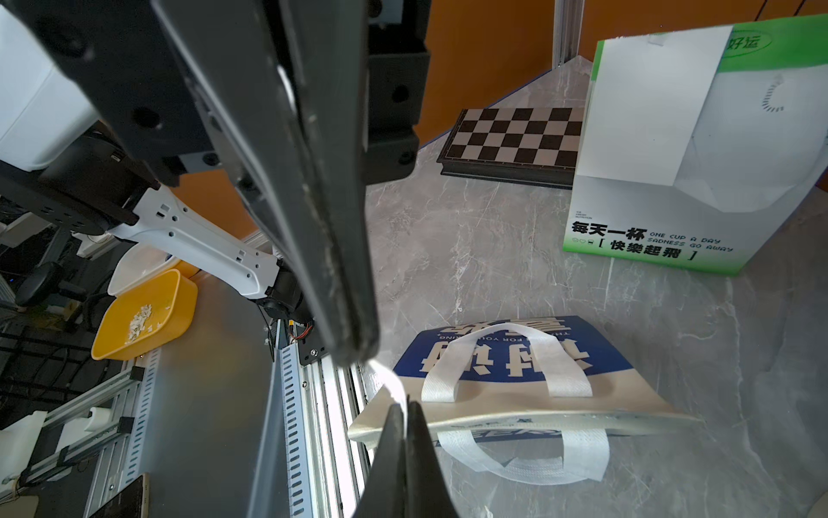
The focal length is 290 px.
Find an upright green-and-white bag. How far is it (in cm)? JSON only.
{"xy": [650, 232], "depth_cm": 37.6}
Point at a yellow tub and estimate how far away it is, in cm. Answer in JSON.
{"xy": [175, 323], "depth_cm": 67.4}
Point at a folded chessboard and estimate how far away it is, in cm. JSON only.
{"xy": [509, 139], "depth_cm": 58.0}
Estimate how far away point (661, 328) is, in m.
0.381
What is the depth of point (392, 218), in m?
0.645
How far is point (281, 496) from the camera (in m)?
0.455
